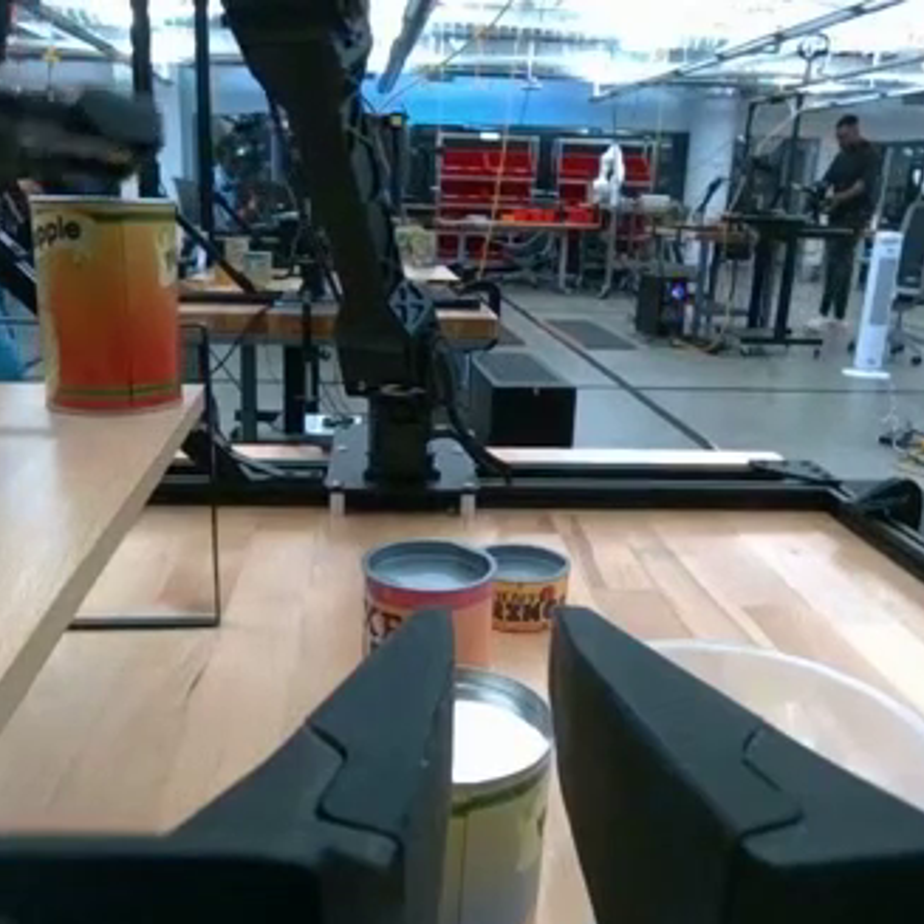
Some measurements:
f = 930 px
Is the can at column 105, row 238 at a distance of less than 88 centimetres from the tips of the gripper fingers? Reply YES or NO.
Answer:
YES
